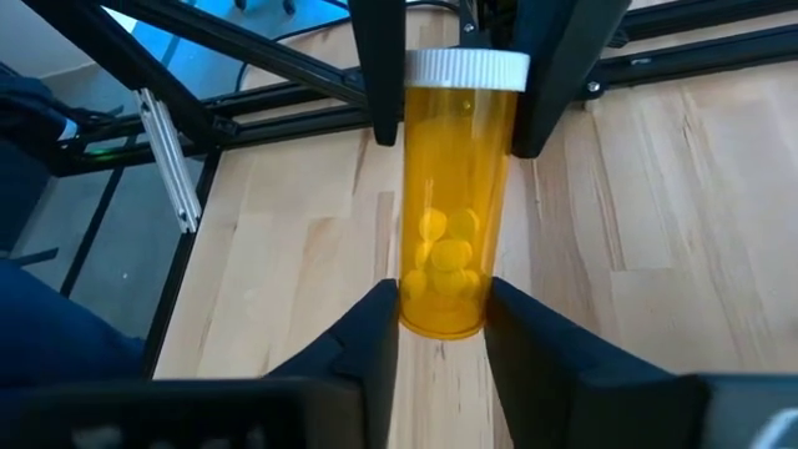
In 3D, how far are the fingertips from the yellow medicine bottle seen at (464, 81)?
Answer: 5.6 centimeters
Is the white cap seen at (439, 67) at a distance of less than 9.5 centimeters from the tips of the gripper fingers?
Answer: Yep
